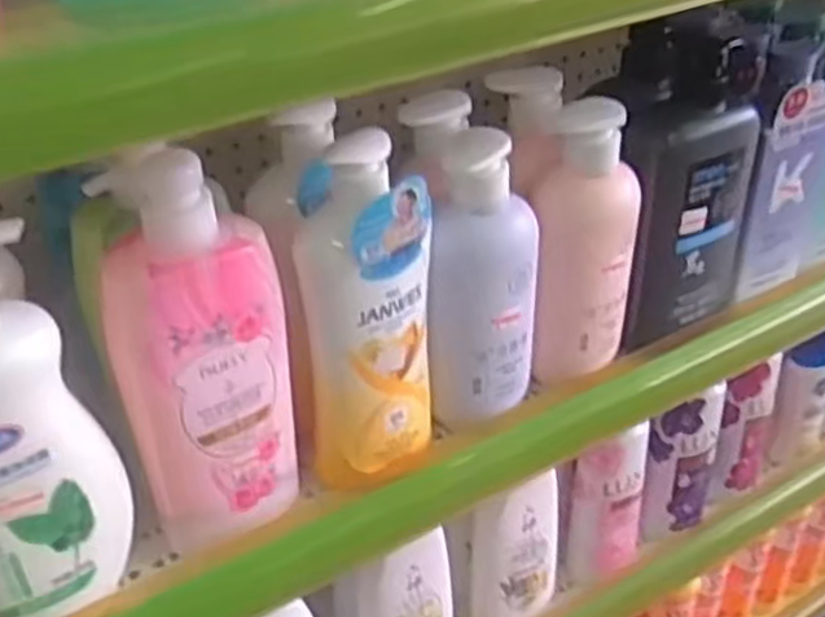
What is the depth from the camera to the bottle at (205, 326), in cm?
49.7
